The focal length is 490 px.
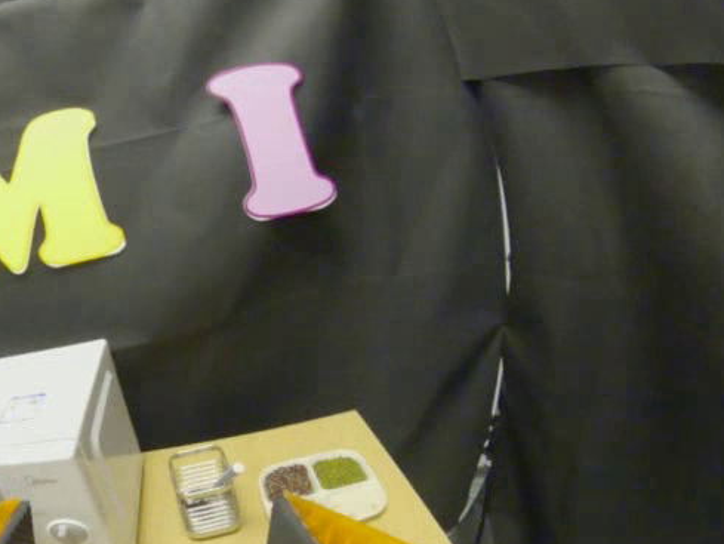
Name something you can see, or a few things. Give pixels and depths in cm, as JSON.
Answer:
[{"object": "metal box", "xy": [203, 489], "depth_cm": 51.4}]

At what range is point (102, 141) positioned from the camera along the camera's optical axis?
692 mm

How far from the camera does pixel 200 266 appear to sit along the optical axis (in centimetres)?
76.7

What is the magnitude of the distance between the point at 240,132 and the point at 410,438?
0.802m

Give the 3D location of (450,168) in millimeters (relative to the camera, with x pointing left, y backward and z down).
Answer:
(-195, -933, -229)

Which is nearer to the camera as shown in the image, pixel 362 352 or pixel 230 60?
pixel 230 60

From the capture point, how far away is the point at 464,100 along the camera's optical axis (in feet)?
3.011

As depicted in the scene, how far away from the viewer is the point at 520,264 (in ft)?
3.185

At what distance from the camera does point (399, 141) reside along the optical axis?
34.78 inches

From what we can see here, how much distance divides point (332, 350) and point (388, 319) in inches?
5.22

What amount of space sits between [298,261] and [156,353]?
317 mm

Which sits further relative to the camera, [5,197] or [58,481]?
[5,197]

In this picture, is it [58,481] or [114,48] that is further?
[114,48]

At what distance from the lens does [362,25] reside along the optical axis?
0.821 m

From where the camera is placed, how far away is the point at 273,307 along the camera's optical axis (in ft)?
2.750

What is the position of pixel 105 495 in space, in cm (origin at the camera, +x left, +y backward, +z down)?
(24.0, -37.8, 26.2)

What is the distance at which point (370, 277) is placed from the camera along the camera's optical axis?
0.907m

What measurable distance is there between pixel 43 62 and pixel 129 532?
0.863m
